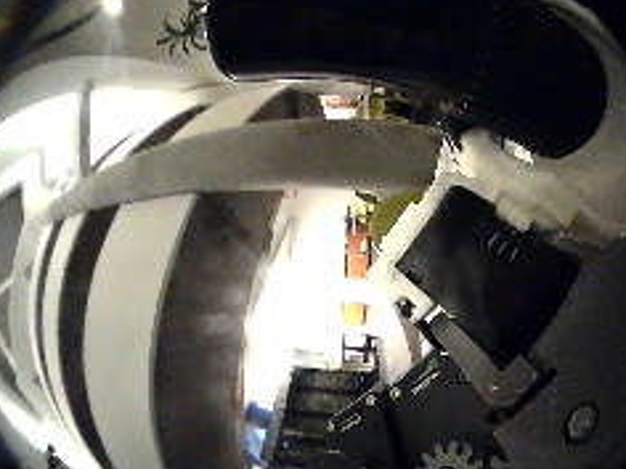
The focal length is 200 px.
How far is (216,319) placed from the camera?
2.204 meters

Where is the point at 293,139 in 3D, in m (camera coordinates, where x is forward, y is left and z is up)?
(1.518, 0.157, 0.751)

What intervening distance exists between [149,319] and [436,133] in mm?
2743

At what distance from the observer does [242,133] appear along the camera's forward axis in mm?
1567

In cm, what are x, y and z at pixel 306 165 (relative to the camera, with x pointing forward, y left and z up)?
(157.9, 5.4, 55.0)

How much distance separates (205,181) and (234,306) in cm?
172.9

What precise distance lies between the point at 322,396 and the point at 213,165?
13.547ft

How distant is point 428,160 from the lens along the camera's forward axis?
4.532ft

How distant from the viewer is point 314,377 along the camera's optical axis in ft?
11.367

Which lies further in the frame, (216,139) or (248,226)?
(248,226)

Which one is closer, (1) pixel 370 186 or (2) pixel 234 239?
(1) pixel 370 186

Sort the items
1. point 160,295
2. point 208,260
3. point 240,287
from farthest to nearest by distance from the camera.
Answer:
point 240,287 > point 208,260 > point 160,295

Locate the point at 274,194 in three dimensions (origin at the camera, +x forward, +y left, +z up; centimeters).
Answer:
(354.5, 67.8, 71.1)

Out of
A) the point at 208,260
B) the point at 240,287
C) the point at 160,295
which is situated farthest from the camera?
the point at 240,287

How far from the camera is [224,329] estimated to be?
2.347 meters

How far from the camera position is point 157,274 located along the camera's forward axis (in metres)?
1.486

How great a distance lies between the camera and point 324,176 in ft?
5.286

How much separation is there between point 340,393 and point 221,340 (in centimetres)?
256.8

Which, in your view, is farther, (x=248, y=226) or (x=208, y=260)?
(x=248, y=226)

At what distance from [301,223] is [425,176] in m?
4.483

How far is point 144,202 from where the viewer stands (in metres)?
1.937

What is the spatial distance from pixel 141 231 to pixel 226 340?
1.728 m

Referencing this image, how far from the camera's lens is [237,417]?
2.318 metres
